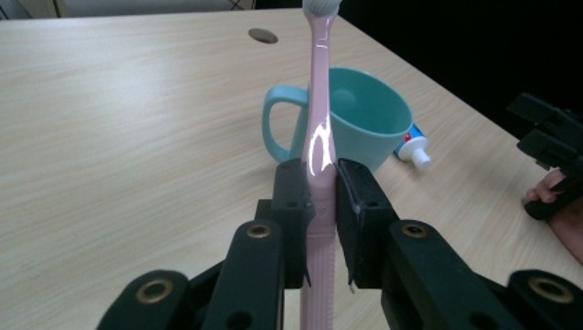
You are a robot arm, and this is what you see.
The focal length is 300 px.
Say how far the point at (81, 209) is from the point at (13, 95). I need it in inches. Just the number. 5.6
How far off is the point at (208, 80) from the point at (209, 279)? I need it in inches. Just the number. 13.0
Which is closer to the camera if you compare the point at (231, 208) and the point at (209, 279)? point at (209, 279)
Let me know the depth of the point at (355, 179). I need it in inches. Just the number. 3.5
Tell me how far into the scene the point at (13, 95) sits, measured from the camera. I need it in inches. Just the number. 10.3
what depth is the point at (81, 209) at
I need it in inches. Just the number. 8.4
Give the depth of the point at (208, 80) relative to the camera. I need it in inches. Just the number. 14.1
